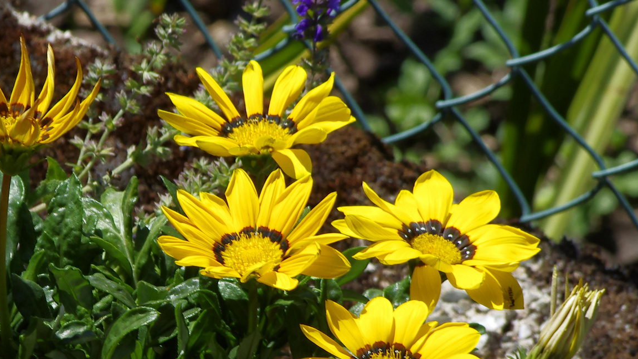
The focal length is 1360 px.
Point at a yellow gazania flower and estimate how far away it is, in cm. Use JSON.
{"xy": [444, 241], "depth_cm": 56.7}
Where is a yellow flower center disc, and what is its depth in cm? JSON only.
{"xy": [251, 250], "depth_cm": 55.5}
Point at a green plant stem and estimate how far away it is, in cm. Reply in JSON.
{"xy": [4, 257], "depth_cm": 55.5}
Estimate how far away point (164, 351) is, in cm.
64.0
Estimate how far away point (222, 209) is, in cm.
57.2
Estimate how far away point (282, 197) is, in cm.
56.9
